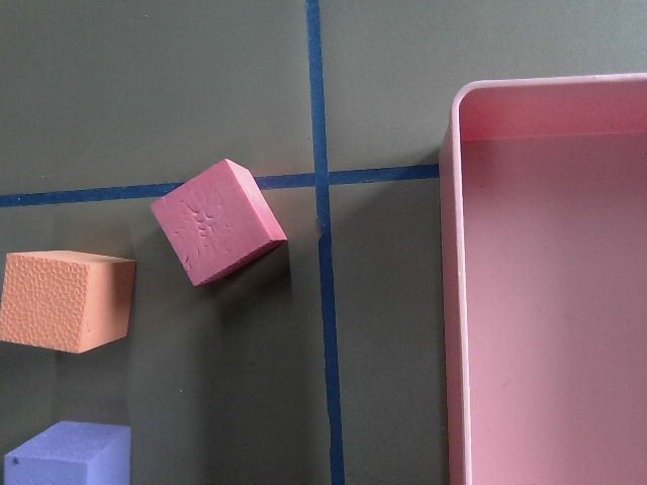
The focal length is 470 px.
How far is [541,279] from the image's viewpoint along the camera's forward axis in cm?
33.7

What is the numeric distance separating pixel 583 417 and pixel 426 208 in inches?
7.39

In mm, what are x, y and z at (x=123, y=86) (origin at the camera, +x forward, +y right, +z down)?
(368, -158, -122)

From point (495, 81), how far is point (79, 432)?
377mm

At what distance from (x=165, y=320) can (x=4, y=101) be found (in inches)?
8.74

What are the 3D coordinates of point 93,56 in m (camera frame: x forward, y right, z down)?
(0.370, -0.183, -0.147)

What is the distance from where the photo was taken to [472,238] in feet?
1.120

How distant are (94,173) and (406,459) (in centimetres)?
32.7

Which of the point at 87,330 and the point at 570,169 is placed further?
the point at 570,169

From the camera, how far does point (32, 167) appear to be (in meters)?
0.376

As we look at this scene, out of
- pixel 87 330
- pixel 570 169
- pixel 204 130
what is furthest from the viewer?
pixel 204 130

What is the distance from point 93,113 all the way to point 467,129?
0.287 meters

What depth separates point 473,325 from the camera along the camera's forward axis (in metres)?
0.342

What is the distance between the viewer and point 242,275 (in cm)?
36.0

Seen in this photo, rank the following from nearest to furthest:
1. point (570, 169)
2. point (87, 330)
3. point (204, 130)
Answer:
point (87, 330), point (570, 169), point (204, 130)

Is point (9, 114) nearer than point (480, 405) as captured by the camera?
No

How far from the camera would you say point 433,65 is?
13.59 inches

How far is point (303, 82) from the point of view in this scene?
355 millimetres

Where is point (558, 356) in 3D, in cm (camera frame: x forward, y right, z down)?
(33.6, 16.8, 8.3)

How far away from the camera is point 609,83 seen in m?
0.240

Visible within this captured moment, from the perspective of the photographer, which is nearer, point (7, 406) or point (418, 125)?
point (418, 125)

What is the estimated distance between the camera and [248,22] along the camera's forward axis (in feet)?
1.174

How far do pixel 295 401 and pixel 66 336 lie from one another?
0.549 feet
